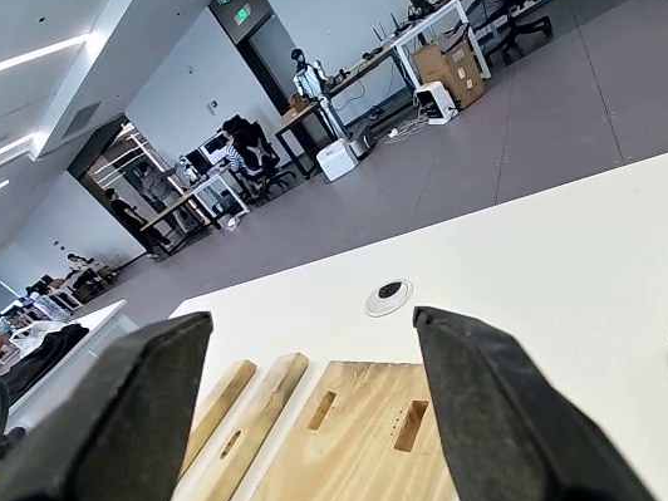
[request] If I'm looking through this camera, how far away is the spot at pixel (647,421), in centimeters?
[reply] 19.3 cm
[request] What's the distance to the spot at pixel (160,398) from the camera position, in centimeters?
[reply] 6.9 cm
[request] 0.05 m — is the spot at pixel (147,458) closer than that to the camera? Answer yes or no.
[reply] no
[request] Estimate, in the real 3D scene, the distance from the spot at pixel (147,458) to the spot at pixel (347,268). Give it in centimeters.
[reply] 47.6 cm
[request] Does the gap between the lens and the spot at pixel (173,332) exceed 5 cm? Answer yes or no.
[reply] yes
